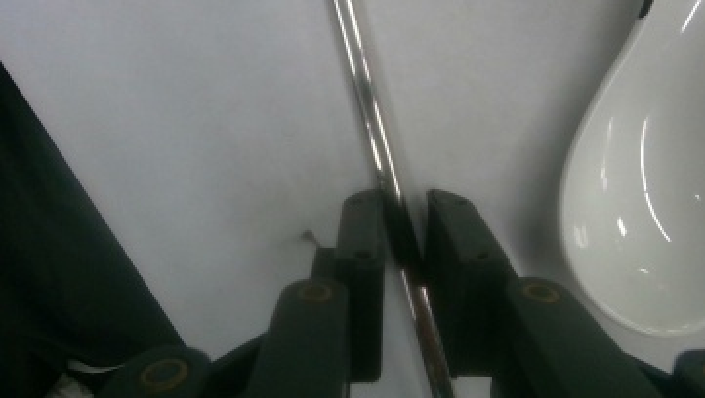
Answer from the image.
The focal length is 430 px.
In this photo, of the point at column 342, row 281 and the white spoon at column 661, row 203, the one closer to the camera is the point at column 342, row 281.
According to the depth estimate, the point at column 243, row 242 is 4.4 inches from the camera.
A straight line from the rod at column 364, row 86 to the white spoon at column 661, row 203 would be 2.8 inches long.
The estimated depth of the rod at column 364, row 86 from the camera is 4.0 inches.
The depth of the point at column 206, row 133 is 4.2 inches.
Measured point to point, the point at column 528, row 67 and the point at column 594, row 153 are 1.0 inches apart.
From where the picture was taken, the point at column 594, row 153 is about 3.6 inches away.
